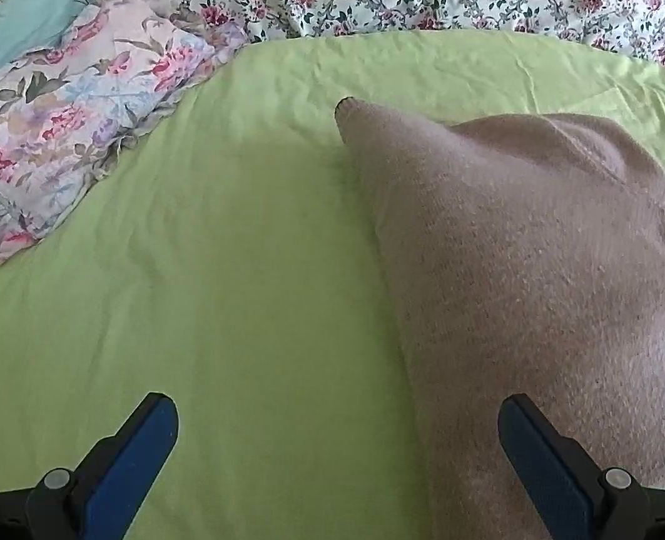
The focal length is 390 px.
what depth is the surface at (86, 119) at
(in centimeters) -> 35.9 cm
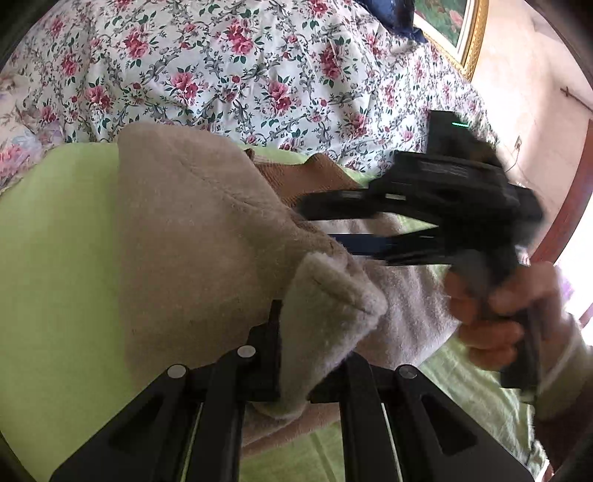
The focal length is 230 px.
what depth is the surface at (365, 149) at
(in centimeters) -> 37.9 cm
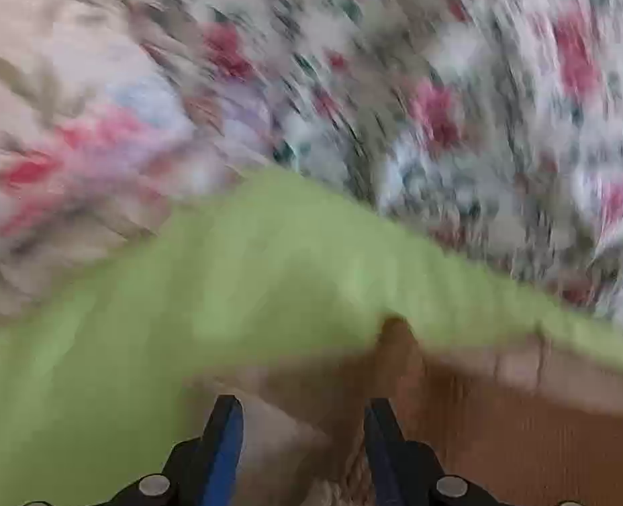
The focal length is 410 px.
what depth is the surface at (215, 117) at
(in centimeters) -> 21.1 cm
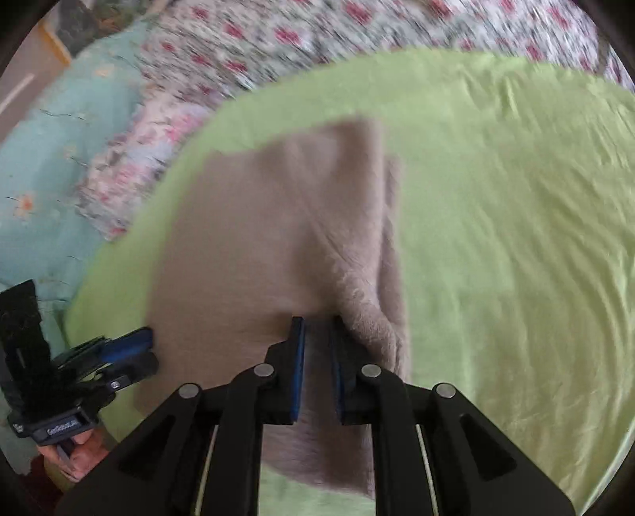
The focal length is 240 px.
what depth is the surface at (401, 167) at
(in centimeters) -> 20.5 cm
